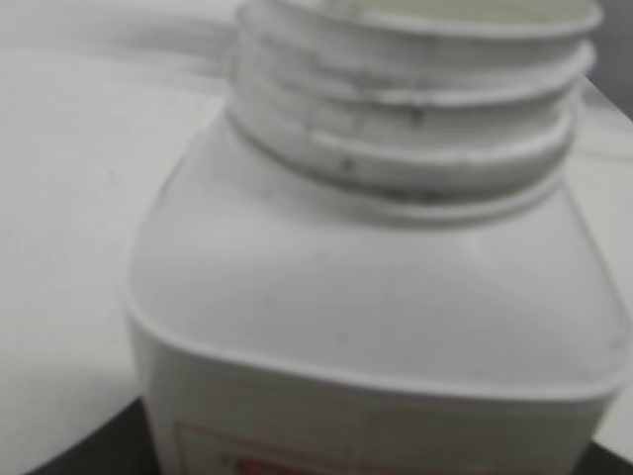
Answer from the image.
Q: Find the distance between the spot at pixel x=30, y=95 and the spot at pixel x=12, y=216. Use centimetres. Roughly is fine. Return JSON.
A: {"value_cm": 10}
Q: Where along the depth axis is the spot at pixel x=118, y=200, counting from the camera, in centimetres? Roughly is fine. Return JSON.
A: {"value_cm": 19}
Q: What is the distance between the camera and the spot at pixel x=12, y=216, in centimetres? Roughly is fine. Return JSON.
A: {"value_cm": 18}
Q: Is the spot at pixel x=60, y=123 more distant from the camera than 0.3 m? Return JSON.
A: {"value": false}
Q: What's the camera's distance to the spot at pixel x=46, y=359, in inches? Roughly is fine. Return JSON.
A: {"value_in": 5}
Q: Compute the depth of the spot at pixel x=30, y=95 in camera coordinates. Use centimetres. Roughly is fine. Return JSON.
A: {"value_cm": 25}
